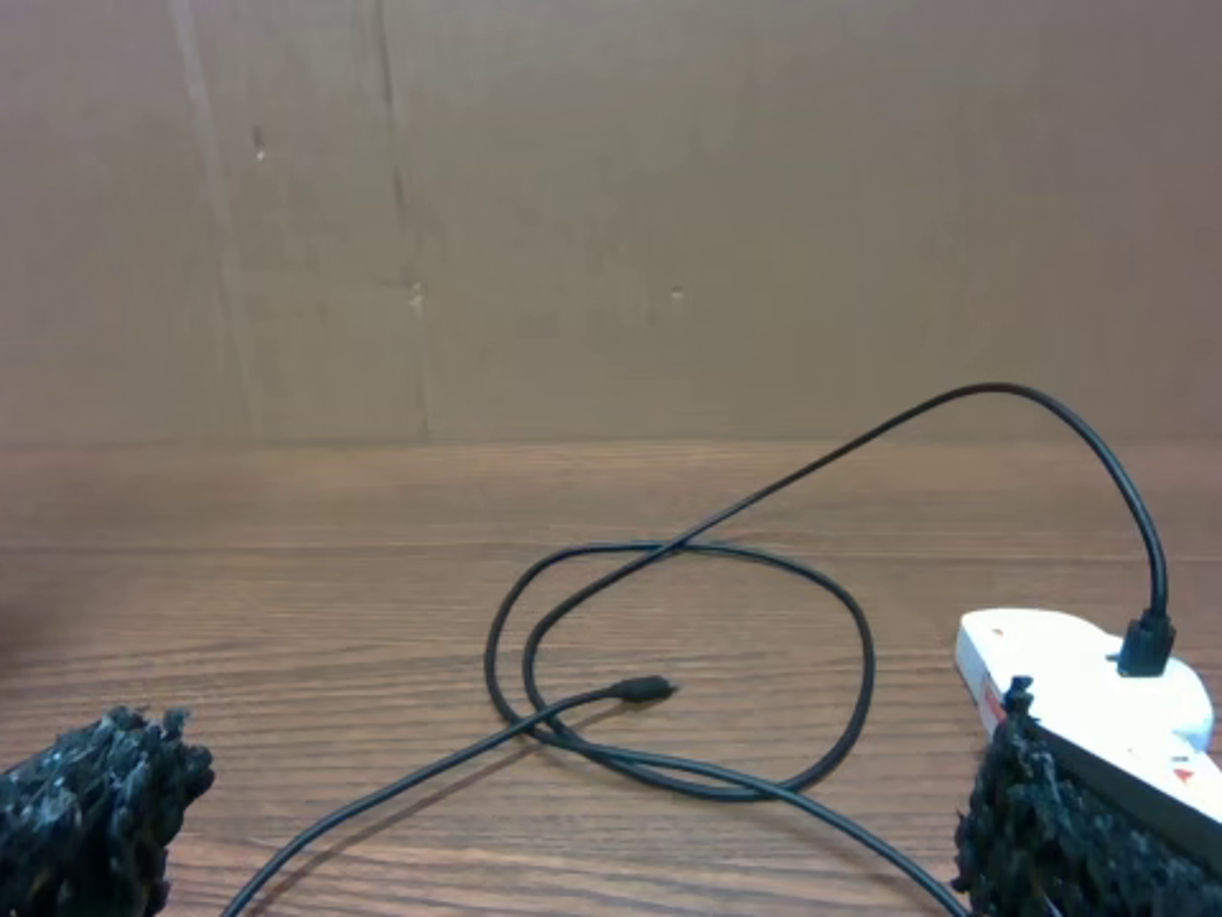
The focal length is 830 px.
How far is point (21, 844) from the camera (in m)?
0.068
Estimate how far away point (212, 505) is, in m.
0.573
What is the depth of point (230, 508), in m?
0.572
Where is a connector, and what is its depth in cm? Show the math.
Position in the image: (1146, 645)
Edges: (1135, 677), (1159, 617)
Size in pixels = √((1159 − 1135)² + (677 − 617)²) = 65 px
Physical size ≈ 2.3 cm
Distance = focal length × physical size / size in pixels = 830 × 2.3 / 65 = 29.4 cm
